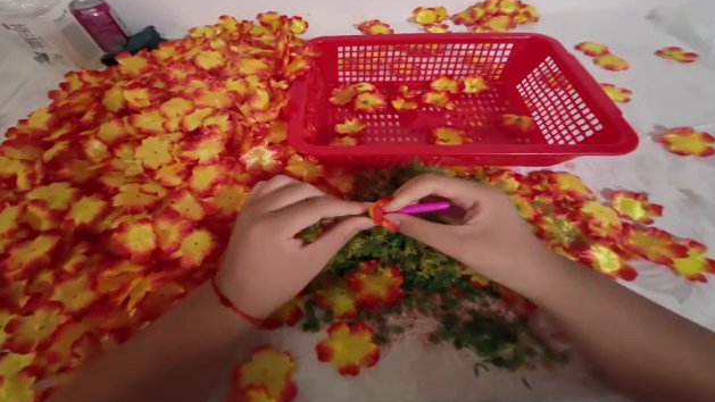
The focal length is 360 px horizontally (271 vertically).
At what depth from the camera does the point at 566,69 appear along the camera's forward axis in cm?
41.8

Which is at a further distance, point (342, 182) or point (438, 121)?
point (438, 121)

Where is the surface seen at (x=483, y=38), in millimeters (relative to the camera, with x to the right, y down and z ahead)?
(179, -295, 453)

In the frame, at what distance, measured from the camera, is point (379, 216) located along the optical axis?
0.30m

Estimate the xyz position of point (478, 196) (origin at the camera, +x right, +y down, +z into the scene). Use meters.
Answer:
(0.093, -0.008, 0.296)

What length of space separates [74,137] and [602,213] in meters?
0.60

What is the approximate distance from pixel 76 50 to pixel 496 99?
0.67m

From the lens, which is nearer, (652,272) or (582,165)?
(652,272)

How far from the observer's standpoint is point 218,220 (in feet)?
1.18

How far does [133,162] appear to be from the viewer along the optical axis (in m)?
0.37

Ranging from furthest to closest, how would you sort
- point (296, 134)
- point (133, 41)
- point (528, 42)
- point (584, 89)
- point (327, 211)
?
point (133, 41) → point (528, 42) → point (584, 89) → point (296, 134) → point (327, 211)

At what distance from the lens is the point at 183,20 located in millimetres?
539

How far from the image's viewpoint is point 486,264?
11.82 inches

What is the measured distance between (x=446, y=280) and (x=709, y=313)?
0.24m

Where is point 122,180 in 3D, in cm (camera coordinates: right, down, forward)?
(-25.0, -2.6, 36.7)

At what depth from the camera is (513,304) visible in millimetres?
392

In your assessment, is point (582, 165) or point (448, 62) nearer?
point (582, 165)

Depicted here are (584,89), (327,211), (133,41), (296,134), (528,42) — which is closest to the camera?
(327,211)

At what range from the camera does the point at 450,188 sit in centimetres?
29.9

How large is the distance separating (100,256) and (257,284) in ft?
0.61

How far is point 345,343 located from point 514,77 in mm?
479

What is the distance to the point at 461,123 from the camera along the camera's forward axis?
487mm

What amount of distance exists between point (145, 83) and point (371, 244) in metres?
0.37
